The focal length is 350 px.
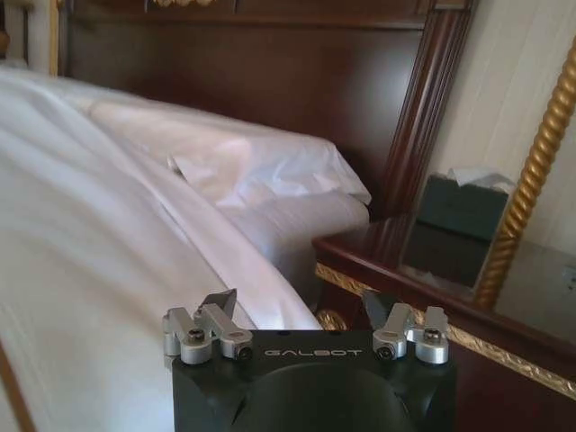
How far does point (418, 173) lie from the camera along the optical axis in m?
0.957

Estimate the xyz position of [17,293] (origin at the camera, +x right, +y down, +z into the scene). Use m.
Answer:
(-0.206, 0.058, 0.272)

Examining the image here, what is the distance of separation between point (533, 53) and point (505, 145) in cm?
22.1

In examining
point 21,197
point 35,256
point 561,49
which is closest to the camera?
point 35,256

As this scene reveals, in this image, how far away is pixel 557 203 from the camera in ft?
2.818

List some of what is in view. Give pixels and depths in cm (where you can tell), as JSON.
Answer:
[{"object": "dark tissue box", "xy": [463, 202], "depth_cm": 77.6}, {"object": "pillows", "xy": [260, 167]}, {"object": "headboard", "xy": [269, 80]}]

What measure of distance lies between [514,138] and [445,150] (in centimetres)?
16.2

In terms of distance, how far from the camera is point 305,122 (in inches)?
43.37

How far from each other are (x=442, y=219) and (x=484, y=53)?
0.465 metres

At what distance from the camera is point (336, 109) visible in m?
1.041

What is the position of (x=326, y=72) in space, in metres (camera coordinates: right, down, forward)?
(0.127, -0.434, 1.041)

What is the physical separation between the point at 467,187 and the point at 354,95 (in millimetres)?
416

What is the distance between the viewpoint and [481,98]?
2.995ft

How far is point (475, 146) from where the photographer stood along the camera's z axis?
0.934 metres

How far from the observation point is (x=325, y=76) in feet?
3.431

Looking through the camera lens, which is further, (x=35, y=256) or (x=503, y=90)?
(x=503, y=90)

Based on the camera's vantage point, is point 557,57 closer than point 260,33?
Yes

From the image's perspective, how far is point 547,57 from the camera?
0.836 m
